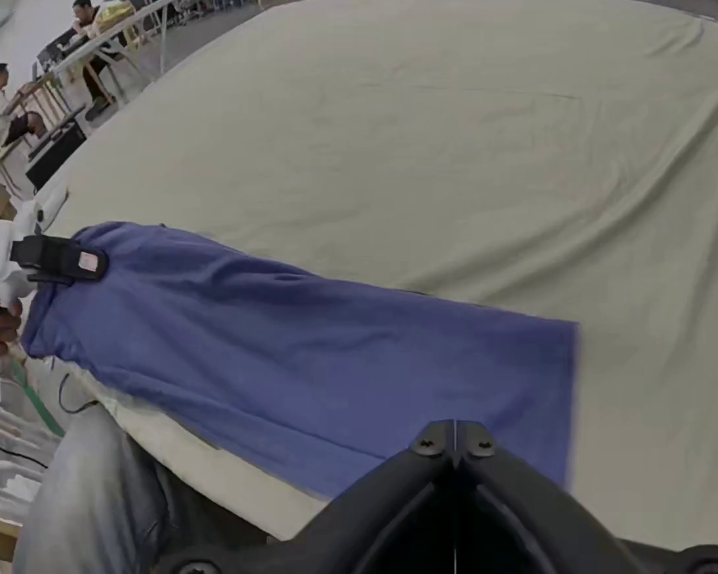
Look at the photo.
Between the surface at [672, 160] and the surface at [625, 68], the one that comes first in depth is the surface at [672, 160].
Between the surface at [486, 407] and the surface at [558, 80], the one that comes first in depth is the surface at [486, 407].
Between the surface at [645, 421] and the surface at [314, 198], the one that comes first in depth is the surface at [645, 421].
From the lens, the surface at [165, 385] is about 12.6 inches away.
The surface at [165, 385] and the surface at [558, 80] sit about 25.8 inches from each other.
